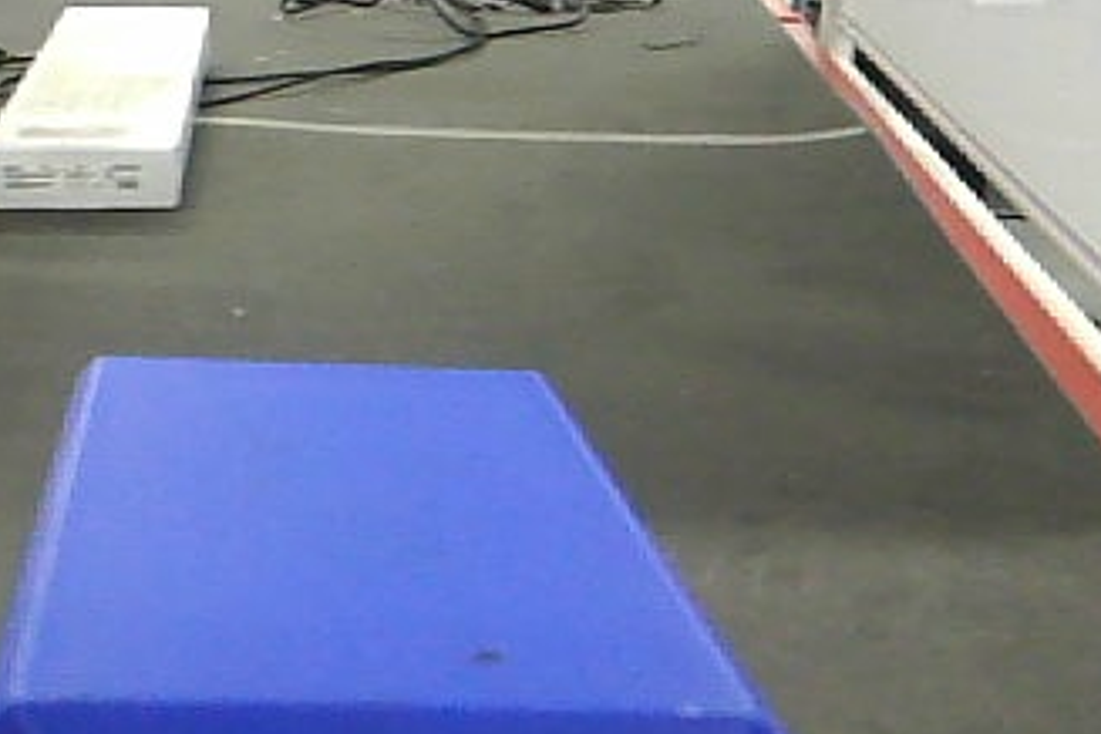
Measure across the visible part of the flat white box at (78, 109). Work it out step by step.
Actual size: about 14.9 cm
Edge pixels: (1, 109), (196, 109)
Size in the image = 196 - 1 = 195 px
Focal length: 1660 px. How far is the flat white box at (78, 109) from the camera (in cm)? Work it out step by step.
Depth = focal length * actual size / size in the image = 1660 * 14.9 / 195 = 126.8 cm
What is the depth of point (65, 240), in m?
1.12
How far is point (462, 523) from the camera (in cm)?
11.9
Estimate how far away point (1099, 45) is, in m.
1.02
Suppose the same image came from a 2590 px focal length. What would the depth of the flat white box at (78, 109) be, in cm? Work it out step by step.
Depth = focal length * actual size / size in the image = 2590 * 14.9 / 195 = 197.9 cm
